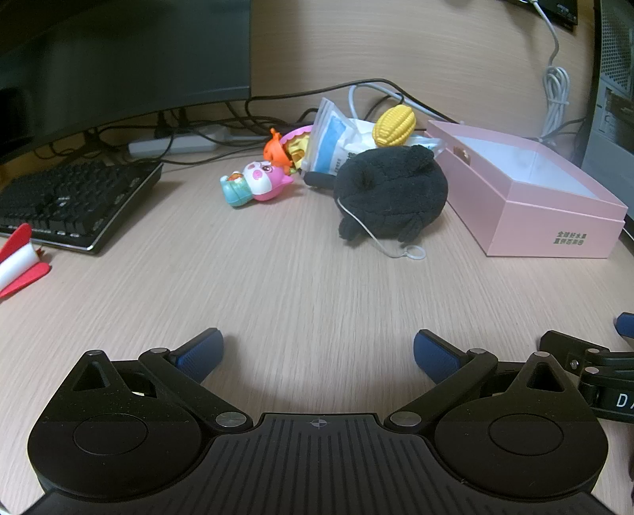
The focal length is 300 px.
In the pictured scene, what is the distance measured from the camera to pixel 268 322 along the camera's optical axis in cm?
16.6

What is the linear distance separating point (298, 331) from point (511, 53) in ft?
1.72

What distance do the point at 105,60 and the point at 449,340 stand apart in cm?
52.0

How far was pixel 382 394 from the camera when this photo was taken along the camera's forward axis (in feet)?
0.43

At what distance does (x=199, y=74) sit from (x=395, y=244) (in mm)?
305

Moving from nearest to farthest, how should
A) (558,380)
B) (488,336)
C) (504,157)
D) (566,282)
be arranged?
(558,380)
(488,336)
(566,282)
(504,157)

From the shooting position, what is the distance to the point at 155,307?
171mm

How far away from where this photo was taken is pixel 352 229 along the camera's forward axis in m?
0.22

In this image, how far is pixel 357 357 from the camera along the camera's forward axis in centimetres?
14.8

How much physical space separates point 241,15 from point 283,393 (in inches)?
14.66

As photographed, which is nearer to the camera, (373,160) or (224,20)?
(373,160)

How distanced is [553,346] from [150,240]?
309 mm

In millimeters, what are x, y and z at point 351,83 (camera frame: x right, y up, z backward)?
(46, 245, -362)

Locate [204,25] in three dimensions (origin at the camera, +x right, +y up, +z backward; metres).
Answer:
(-0.138, 0.281, -0.252)

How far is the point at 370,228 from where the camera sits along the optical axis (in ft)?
0.70

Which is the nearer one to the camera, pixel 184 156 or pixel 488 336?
pixel 488 336

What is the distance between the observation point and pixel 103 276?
0.19 m

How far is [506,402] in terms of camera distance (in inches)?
2.18

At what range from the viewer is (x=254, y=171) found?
0.26 meters

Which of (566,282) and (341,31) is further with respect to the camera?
(341,31)

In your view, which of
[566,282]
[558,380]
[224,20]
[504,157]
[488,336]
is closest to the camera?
[558,380]

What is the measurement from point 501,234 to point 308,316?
0.16 metres

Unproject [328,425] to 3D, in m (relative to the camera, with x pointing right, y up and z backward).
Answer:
(0.002, -0.039, -0.060)
